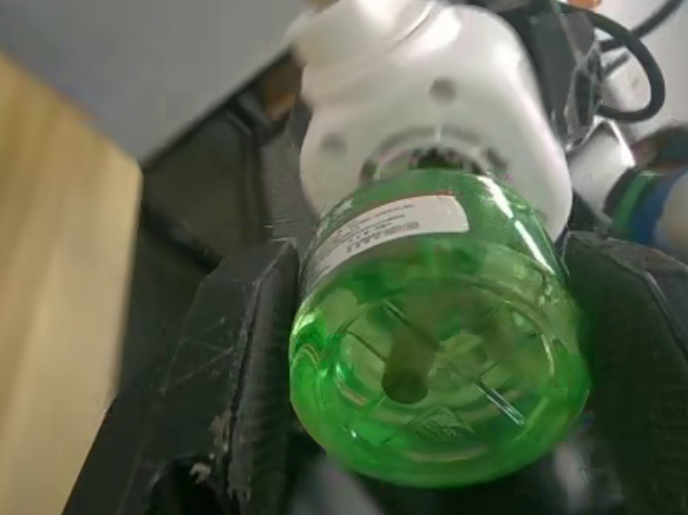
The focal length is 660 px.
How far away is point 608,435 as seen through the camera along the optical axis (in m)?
0.08

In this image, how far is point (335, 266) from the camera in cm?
8.7

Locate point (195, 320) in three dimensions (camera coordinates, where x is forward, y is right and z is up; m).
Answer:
(0.076, -0.017, -0.007)

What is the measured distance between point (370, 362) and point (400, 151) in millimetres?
55

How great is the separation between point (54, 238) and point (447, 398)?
1.243ft

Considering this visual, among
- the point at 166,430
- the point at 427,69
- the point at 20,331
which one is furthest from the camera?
the point at 20,331

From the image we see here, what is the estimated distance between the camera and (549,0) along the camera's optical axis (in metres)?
0.18

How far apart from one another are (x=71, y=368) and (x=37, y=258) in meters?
0.07

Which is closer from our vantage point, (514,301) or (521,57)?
(514,301)

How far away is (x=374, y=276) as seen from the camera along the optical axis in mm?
83

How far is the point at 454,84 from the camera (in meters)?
0.13

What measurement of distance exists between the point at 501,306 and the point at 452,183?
0.03 meters

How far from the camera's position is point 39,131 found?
46.9cm

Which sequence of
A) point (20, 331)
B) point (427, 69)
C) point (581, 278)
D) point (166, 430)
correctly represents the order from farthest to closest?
point (20, 331) → point (427, 69) → point (581, 278) → point (166, 430)

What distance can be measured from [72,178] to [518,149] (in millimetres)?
410

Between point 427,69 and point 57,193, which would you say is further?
point 57,193

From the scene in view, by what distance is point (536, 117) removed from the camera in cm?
12.9

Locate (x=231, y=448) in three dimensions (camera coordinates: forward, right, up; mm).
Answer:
(63, -10, -17)

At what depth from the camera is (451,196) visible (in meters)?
0.10

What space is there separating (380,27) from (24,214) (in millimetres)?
344

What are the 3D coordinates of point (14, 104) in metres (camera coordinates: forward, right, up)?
(0.463, -0.229, 0.107)

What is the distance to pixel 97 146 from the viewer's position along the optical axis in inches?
20.53

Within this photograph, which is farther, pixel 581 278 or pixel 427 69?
pixel 427 69
